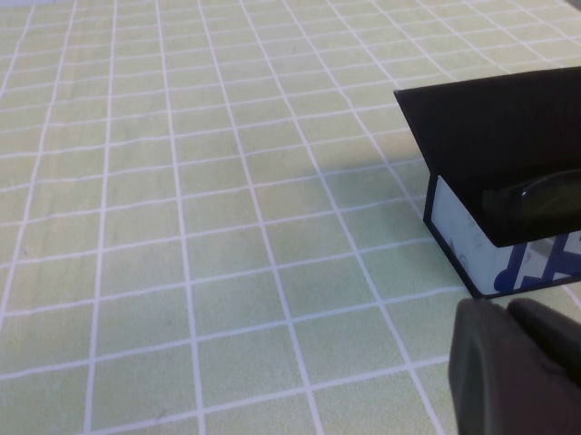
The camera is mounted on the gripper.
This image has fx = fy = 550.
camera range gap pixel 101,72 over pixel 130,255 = 7.7 inches
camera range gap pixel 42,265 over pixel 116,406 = 2.8 inches
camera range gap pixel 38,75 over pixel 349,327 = 9.6 inches
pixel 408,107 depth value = 11.4 inches
